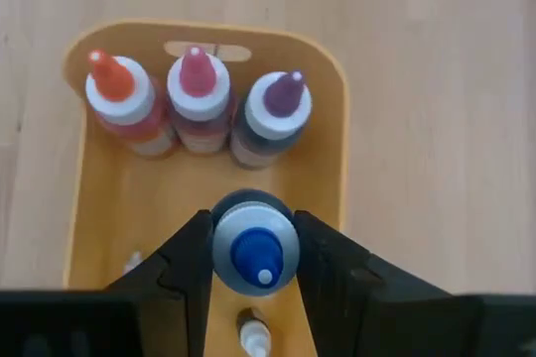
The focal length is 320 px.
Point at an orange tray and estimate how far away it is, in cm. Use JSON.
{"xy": [140, 196], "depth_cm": 22.9}
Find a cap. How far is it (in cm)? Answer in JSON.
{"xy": [255, 251], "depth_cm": 8.7}
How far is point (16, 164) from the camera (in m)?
0.23
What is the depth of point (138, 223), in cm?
22.7
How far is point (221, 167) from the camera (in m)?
0.23
